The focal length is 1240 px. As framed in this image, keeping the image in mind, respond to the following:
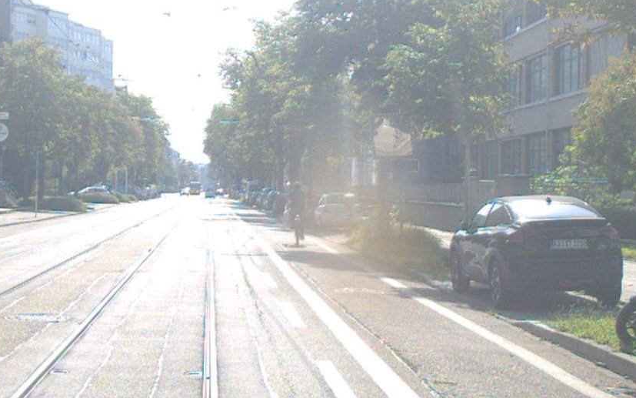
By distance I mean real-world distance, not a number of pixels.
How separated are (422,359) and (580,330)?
10.2 ft

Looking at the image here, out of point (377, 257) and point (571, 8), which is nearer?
point (571, 8)

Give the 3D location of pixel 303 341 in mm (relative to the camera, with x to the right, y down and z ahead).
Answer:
(-154, 1389, 12783)

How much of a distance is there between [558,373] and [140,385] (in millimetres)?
3953

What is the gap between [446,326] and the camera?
48.1 feet

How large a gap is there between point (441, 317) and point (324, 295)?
2907mm

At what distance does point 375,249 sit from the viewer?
31678mm

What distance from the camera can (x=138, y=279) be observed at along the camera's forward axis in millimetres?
20655

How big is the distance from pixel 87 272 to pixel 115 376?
12552mm

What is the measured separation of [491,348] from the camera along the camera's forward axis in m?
13.0

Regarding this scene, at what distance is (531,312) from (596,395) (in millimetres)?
7149

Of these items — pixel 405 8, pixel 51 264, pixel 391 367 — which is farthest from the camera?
pixel 405 8

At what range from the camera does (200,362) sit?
1103cm

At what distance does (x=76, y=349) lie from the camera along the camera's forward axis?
11687 millimetres

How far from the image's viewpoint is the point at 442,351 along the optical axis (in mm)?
12380

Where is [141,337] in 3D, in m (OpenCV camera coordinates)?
(-1.83, 1.37, 12.77)

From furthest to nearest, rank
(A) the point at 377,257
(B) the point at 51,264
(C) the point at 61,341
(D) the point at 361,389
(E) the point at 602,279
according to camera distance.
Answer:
(A) the point at 377,257 > (B) the point at 51,264 > (E) the point at 602,279 > (C) the point at 61,341 > (D) the point at 361,389

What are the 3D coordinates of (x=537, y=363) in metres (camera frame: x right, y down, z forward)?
(2.07, 1.49, 11.99)

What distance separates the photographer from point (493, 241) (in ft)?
58.9

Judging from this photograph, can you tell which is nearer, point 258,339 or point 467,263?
point 258,339

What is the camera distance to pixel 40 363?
10.8 m

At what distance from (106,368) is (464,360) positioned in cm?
344

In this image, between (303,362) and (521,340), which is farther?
(521,340)
